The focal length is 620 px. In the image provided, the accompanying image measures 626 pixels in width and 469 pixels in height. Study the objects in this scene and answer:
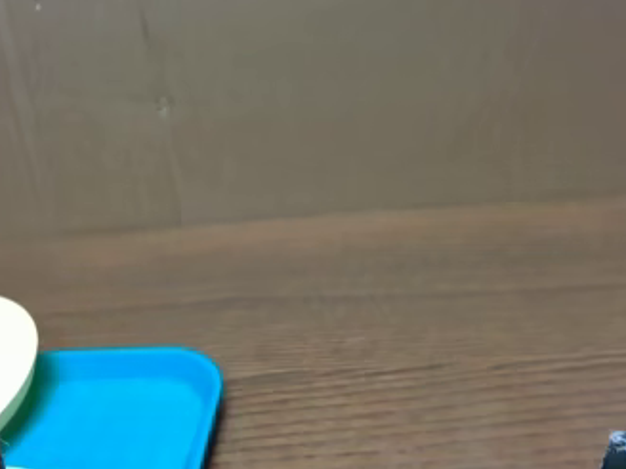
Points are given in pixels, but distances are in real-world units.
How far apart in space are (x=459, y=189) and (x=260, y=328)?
274mm

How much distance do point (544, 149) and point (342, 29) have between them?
0.23 meters

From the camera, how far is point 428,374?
39.3 cm

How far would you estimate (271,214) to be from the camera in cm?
64.1

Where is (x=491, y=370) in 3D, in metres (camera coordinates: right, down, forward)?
(0.112, 0.086, 0.390)

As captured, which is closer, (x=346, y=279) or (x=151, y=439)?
(x=151, y=439)

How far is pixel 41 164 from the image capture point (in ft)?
2.06

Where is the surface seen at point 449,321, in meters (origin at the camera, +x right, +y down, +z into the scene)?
(0.097, 0.062, 0.443)

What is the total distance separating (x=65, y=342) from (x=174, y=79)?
26.8cm

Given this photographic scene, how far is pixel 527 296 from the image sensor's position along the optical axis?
1.518ft

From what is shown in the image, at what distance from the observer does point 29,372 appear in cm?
37.1

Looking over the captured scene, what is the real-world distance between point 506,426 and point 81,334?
0.31m

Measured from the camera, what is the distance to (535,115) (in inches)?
23.15

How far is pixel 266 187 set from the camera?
629mm

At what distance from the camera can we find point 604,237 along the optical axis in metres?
0.54

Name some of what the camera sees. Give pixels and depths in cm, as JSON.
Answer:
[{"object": "turquoise tray", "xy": [140, 431], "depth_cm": 36.5}]

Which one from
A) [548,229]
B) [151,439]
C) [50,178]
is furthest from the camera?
[50,178]

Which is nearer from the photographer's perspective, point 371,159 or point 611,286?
point 611,286
